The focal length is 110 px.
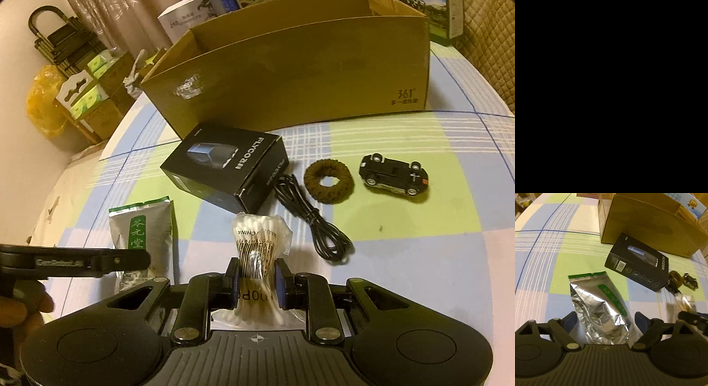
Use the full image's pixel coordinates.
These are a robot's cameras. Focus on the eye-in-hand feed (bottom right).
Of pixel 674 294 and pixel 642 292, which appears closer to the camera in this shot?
pixel 642 292

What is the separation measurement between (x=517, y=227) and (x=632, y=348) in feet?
1.295

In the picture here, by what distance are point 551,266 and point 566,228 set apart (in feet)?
0.416

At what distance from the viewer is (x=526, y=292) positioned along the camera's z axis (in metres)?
0.165

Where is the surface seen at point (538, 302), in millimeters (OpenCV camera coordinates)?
(-125, 24, 166)

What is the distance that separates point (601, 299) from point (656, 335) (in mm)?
86

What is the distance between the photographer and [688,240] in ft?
0.834

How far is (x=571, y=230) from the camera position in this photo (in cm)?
25.3

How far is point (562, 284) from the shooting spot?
0.193 m

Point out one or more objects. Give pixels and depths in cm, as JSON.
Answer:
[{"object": "black product box", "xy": [638, 263], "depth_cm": 20.0}, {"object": "silver foil pouch", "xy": [598, 308], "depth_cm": 14.0}]

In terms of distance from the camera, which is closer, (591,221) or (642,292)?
(642,292)

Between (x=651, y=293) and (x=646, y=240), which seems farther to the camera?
(x=646, y=240)

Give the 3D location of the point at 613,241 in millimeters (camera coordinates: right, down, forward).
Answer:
(6, -115, 256)

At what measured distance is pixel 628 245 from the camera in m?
0.216

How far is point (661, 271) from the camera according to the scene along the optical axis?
20.9cm

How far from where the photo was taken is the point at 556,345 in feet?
0.184

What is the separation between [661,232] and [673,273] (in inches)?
4.22

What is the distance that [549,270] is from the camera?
0.196 meters
